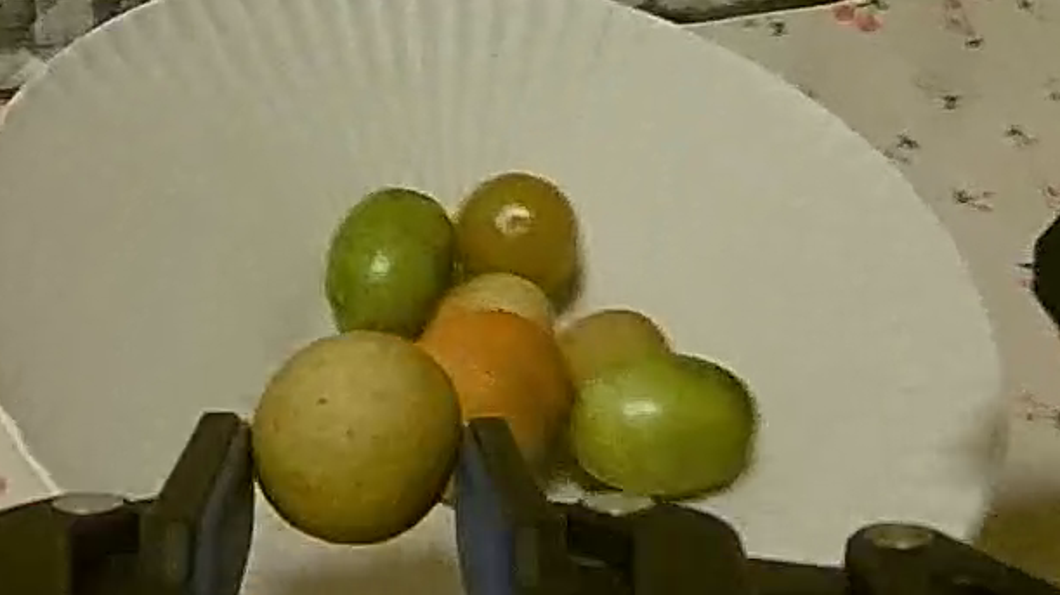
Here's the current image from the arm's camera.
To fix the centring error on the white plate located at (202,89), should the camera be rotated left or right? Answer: left
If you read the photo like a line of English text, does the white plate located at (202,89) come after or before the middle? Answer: before
